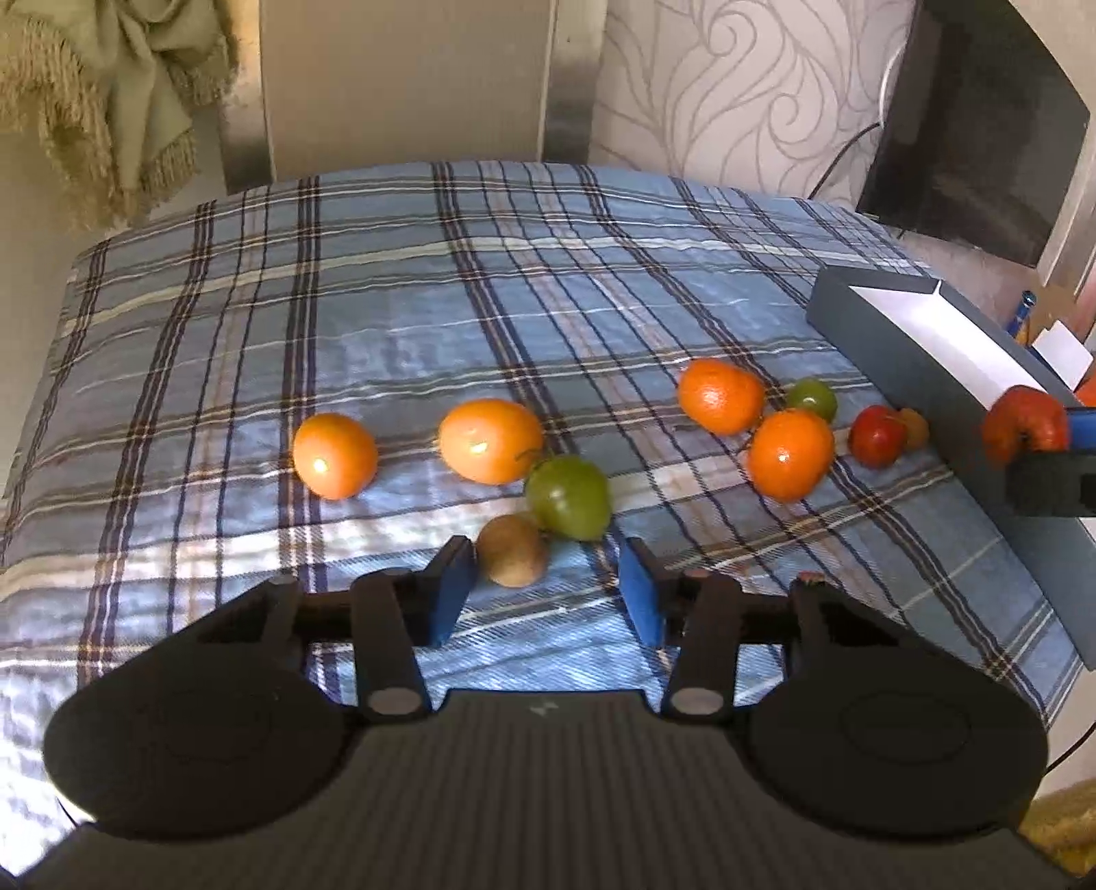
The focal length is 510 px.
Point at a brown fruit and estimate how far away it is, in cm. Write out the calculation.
Position in the image: (512, 551)
Endpoints: (512, 514), (512, 587)
Apparent size = 587 - 514 = 73 px
True size ≈ 2.4 cm
Distance from the camera = focal length · true size / apparent size = 510 · 2.4 / 73 = 16.8 cm
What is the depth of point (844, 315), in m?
0.28
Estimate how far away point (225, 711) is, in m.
0.05
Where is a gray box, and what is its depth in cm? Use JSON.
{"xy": [862, 338], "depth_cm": 27.4}
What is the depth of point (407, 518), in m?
0.18
